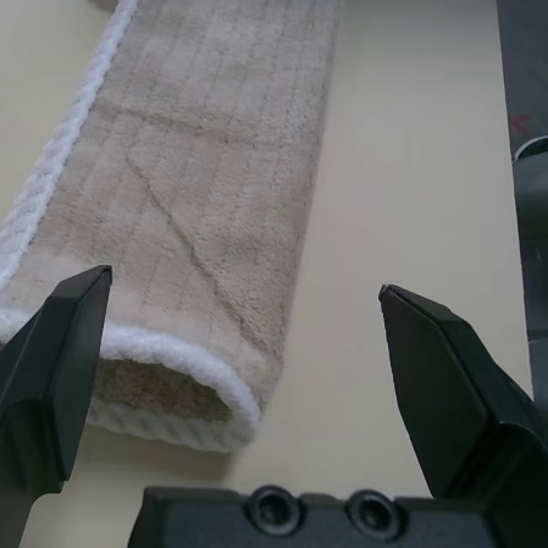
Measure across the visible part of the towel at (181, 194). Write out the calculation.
Actual size ≈ 11.4 cm
Endpoints: (34, 170), (306, 216)
Size in the image = √((306 - 34)² + (216 - 170)²) = 276 px
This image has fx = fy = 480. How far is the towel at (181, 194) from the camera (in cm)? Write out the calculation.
Distance = focal length · actual size / size in the image = 480 · 11.4 / 276 = 19.8 cm
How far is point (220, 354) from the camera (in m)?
0.17
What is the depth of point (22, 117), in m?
0.22
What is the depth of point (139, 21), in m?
0.24
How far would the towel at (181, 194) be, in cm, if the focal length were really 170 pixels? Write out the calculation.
Distance = focal length · actual size / size in the image = 170 · 11.4 / 276 = 7.0 cm
